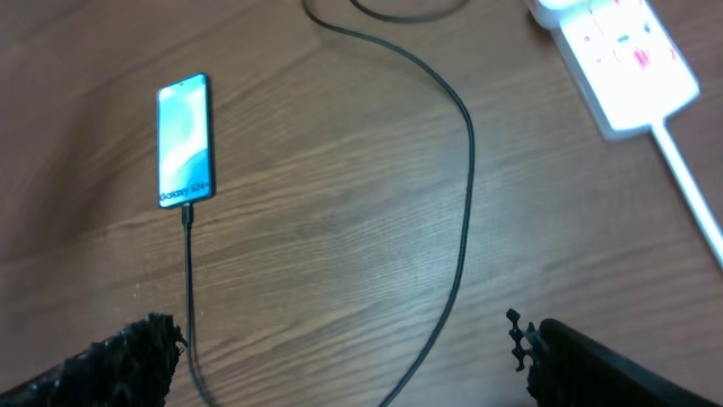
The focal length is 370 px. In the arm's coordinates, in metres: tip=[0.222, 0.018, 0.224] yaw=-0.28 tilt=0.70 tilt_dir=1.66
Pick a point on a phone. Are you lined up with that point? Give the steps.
Phone: at (184, 96)
Where the gripper would land if it went straight down: (439, 300)
Error right in the image ≈ -0.291 m
Error up in the image ≈ 0.234 m
Image right, in the arm's axes = (cos(yaw), sin(yaw)) = (cos(-0.28), sin(-0.28)) = (0.961, -0.276)
Image up, in the arm's axes = (-sin(yaw), cos(yaw)) = (0.276, 0.961)
Move = error right × image right + error up × image up = -0.291 × (0.961, -0.276) + 0.234 × (0.276, 0.961) = (-0.215, 0.305) m
Target = tip + move = (0.222, 0.018) + (-0.215, 0.305) = (0.007, 0.323) m
Distance to move = √((-0.215)² + 0.305²) = 0.373 m
Lined up (within 0.02 m)? 0.373 ≥ 0.02, so no
